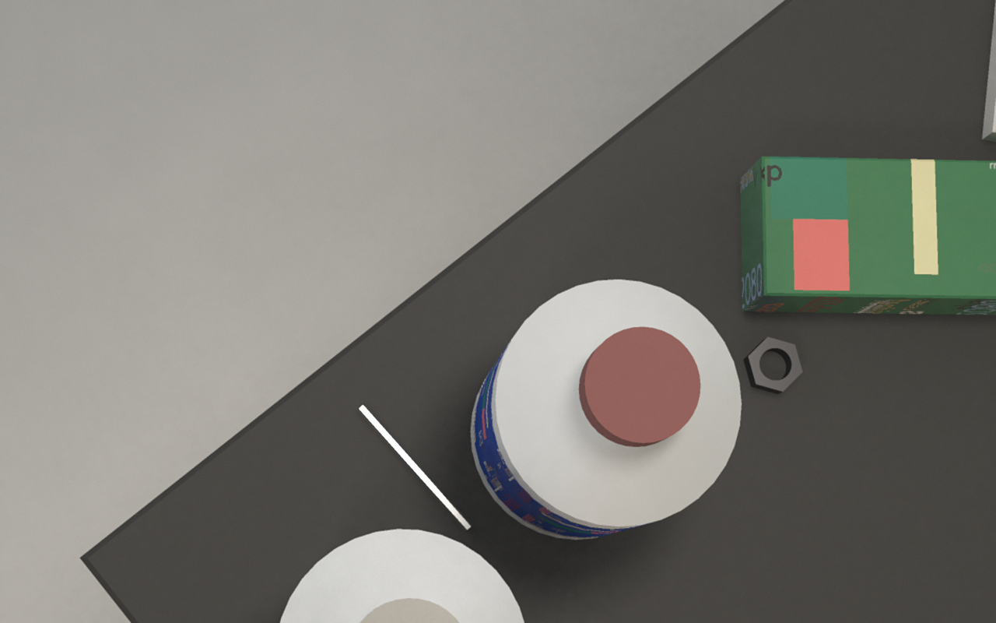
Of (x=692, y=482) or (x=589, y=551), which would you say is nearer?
(x=692, y=482)

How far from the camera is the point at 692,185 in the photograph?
26.87 inches

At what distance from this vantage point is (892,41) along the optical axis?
69.5cm

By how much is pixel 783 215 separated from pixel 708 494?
0.095 meters

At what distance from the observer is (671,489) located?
0.558 m

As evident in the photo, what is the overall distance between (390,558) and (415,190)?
1077 millimetres

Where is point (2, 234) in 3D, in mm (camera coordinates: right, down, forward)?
(-378, -58, 1566)

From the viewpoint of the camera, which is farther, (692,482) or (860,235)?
(860,235)

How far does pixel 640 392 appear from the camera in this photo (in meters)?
0.526

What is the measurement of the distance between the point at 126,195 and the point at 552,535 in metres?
0.983

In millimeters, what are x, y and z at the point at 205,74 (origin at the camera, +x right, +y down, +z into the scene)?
(-227, -184, 1597)

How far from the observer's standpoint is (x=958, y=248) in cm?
65.0

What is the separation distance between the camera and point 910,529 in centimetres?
67.2

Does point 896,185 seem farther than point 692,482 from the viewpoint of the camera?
Yes

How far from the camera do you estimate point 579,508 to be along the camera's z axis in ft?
1.839

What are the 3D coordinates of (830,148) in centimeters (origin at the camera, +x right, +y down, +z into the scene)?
(11.2, -5.5, 68.8)

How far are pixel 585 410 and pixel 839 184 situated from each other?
159 millimetres

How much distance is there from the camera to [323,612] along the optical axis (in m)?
0.526

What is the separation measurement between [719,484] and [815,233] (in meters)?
0.088

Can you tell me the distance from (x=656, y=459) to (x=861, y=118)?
7.68 inches

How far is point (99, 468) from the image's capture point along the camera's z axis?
154.6 cm
